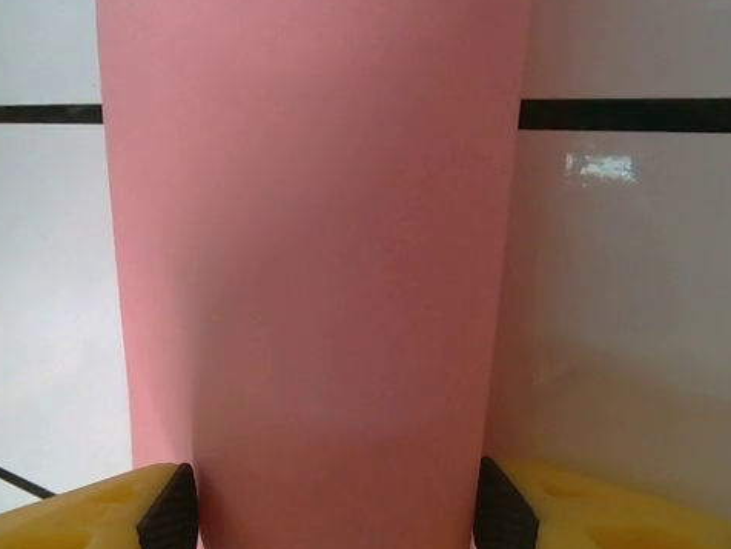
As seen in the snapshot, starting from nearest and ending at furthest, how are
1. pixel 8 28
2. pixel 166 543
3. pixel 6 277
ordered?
pixel 166 543
pixel 8 28
pixel 6 277

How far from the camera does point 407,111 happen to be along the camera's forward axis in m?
0.077

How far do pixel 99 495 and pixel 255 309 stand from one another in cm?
3.3

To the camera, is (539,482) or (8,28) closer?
(539,482)

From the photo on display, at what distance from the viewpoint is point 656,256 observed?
8.0 cm

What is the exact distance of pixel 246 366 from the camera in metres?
0.094

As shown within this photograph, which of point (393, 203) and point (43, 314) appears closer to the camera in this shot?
point (393, 203)

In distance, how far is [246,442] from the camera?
0.316 ft

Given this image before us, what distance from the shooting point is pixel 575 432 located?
90 millimetres

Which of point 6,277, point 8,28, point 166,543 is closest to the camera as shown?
point 166,543

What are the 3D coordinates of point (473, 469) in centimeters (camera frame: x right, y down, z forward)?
(1.6, 2.9, 9.2)

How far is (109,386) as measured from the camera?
0.443ft

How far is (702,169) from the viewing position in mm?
75

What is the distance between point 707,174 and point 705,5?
0.019m

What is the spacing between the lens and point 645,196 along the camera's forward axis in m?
0.079

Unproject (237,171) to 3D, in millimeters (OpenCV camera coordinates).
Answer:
(-19, -15, 88)

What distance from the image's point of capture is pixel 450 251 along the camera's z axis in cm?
8.1

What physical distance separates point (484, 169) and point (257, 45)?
3.5cm

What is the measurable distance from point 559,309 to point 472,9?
0.136 ft

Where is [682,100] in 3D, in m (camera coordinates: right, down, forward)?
(0.038, -0.021, 0.074)

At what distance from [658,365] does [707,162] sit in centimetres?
2.7

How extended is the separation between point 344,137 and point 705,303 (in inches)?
1.97

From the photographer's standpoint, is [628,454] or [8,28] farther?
[8,28]
